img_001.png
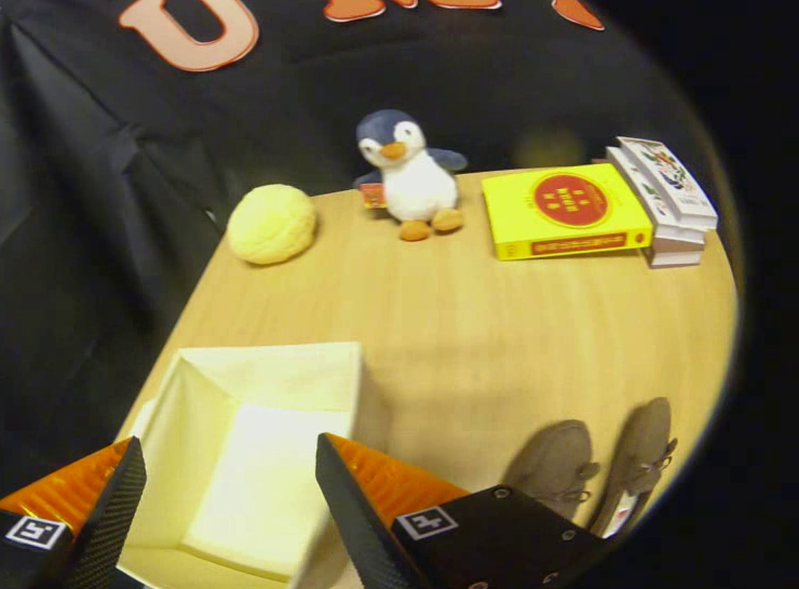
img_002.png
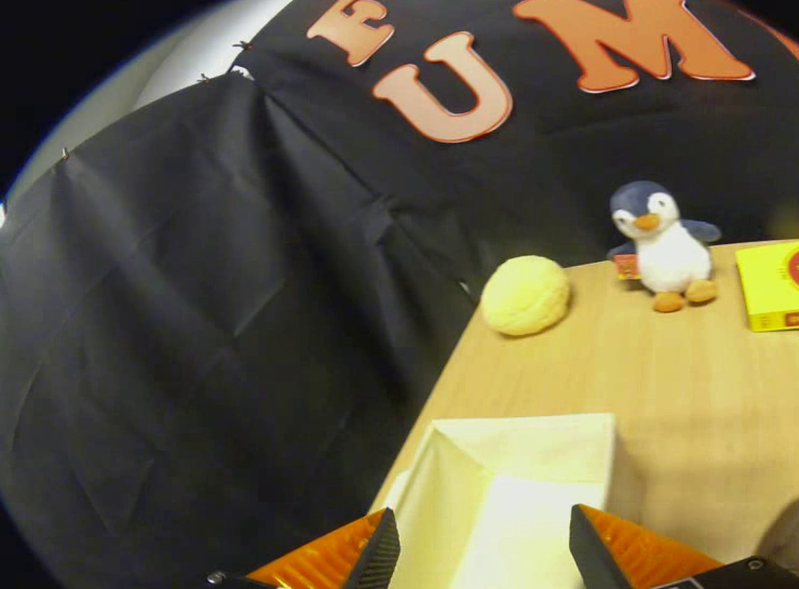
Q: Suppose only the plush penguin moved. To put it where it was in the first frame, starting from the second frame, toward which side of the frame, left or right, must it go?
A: Left
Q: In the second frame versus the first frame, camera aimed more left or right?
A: Left
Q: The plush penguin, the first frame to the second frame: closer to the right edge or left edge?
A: Right edge
